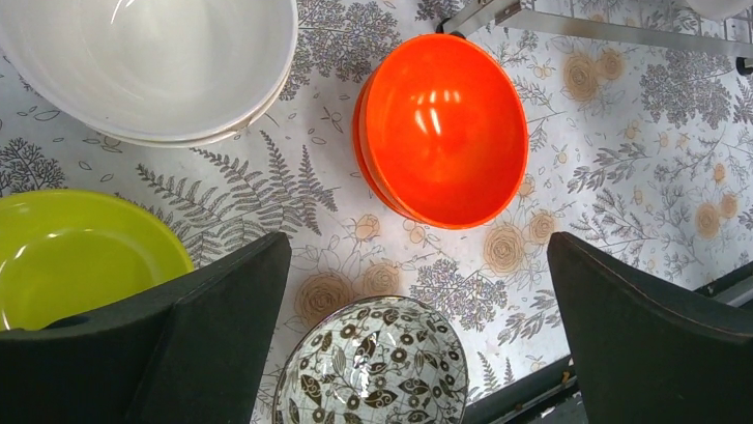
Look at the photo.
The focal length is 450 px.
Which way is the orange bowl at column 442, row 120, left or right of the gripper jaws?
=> Easy: right.
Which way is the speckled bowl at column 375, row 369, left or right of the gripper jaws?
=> Easy: left.
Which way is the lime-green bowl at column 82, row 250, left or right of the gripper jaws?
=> Easy: left.
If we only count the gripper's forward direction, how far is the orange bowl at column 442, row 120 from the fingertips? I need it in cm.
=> Around 12.7 cm forward.
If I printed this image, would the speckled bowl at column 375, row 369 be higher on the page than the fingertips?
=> No.
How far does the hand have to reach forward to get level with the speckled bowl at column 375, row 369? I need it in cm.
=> That'd be 1.4 cm.
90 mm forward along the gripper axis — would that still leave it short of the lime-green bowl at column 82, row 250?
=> No.
